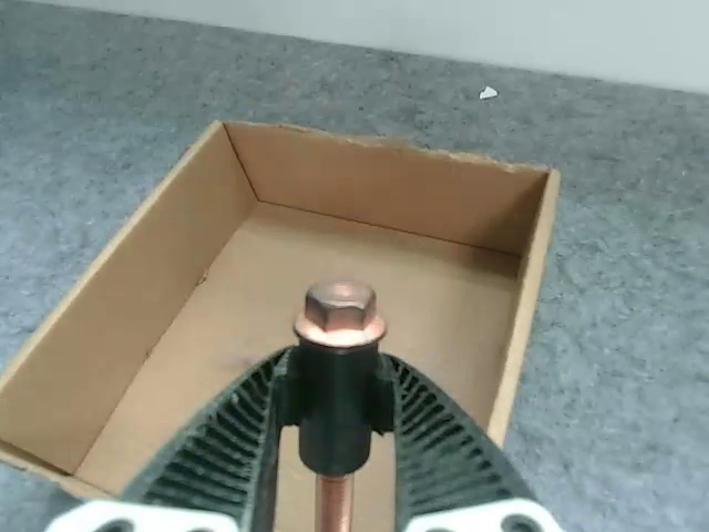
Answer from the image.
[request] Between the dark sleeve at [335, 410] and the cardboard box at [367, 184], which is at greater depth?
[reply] cardboard box
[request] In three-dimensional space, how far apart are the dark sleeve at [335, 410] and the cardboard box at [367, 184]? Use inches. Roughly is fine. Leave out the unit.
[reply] 5
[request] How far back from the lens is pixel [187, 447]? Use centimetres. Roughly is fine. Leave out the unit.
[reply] 9
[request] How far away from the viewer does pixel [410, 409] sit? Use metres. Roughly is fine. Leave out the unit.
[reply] 0.10
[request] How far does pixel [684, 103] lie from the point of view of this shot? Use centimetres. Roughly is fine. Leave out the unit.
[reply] 27
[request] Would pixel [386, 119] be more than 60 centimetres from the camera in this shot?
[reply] No
